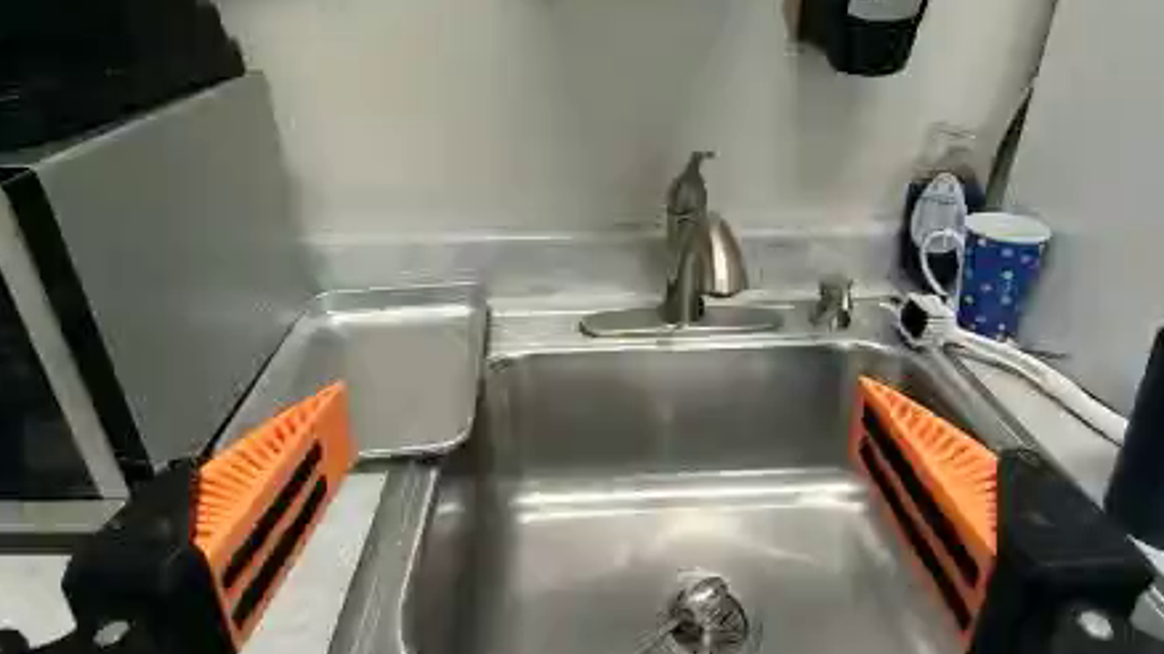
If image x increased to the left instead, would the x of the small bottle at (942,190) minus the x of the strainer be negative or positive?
negative

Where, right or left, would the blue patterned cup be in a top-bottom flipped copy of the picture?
right

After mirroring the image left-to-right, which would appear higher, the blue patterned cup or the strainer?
the blue patterned cup

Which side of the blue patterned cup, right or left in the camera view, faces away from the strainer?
right

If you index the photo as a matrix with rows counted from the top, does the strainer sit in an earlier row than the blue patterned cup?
no

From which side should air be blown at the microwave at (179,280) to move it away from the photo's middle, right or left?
right

